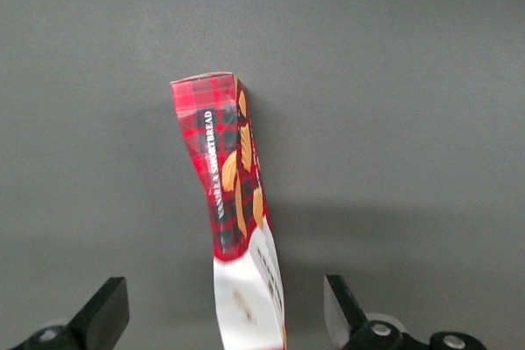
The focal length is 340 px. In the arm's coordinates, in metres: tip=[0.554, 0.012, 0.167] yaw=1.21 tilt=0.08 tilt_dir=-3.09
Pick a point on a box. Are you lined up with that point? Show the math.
Box: pixel (233, 191)
Spot straight below the gripper: (231, 244)
Error right in the image ≈ 0.002 m
Error up in the image ≈ 0.033 m
Image right, in the arm's axes = (cos(yaw), sin(yaw)) = (cos(1.21), sin(1.21)) = (0.353, 0.936)
Image up, in the arm's axes = (-sin(yaw), cos(yaw)) = (-0.936, 0.353)
Move = error right × image right + error up × image up = 0.002 × (0.353, 0.936) + 0.033 × (-0.936, 0.353) = (-0.030, 0.014) m
Goal = tip + move = (0.554, 0.012) + (-0.030, 0.014) = (0.524, 0.026) m
Distance to move = √((-0.030)² + 0.014²) = 0.033 m
Lined up (within 0.02 m)? 0.033 ≥ 0.02, so no
